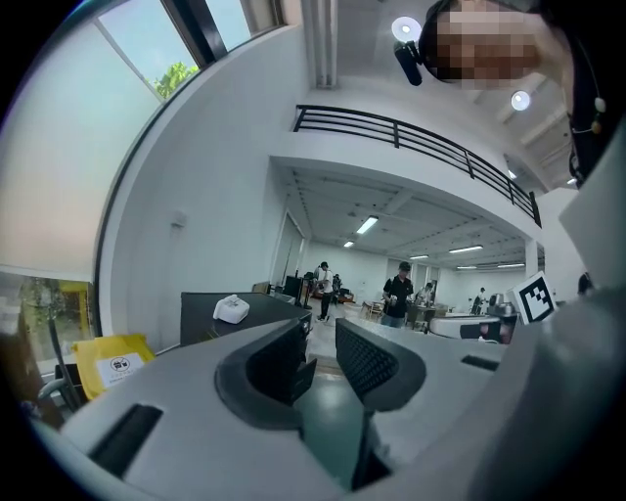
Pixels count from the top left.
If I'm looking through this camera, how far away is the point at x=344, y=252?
Maybe 5.06 m.
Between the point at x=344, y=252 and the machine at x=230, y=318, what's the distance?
Roughly 4.77 m in a straight line.
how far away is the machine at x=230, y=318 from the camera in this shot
Roughly 0.49 m from the viewpoint.
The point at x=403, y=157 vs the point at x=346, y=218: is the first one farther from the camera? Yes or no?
no
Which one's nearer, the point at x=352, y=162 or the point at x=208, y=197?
Looks like the point at x=208, y=197.
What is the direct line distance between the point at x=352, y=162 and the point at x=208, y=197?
It comes to 1.50 m.
